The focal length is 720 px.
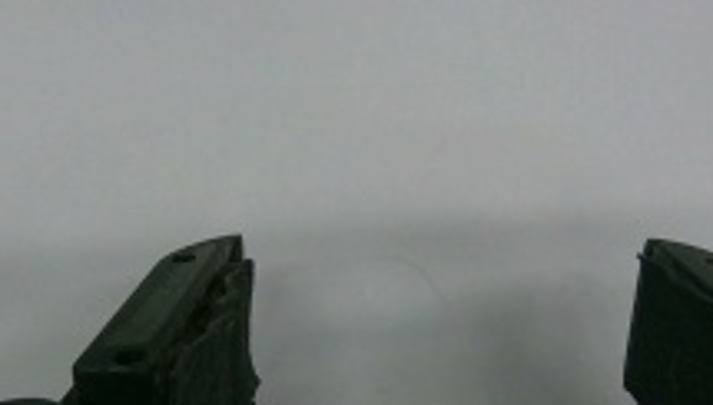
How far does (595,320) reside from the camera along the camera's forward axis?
0.397 feet

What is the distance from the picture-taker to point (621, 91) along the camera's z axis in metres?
0.149

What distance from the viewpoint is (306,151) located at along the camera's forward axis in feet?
0.461

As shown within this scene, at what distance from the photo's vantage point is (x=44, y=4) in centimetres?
16.3

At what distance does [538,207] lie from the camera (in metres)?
0.133

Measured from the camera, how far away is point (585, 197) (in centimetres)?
13.4

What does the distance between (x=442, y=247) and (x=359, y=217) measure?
0.63 inches

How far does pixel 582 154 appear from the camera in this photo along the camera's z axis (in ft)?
0.459

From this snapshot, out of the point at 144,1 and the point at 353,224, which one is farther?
the point at 144,1

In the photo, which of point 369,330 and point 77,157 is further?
point 77,157

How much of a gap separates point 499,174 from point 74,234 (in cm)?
7.9

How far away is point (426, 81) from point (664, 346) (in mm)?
80

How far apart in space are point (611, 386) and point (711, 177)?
49 mm

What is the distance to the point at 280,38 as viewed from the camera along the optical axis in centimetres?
15.7

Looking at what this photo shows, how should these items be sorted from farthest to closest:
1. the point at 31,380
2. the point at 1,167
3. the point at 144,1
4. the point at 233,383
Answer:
the point at 144,1 → the point at 1,167 → the point at 31,380 → the point at 233,383

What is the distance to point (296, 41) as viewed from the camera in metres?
0.156

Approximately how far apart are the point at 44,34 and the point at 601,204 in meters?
0.120

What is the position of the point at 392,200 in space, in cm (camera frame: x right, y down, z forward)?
(0.7, 0.0, 13.4)

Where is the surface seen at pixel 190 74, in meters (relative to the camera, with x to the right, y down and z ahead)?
(-0.034, -0.026, 0.152)

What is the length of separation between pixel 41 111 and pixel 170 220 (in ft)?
0.126

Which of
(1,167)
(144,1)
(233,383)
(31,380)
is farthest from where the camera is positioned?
(144,1)

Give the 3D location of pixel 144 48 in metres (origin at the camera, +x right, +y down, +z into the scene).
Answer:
(-0.044, -0.032, 0.156)

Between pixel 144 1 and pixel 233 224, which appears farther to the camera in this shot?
pixel 144 1
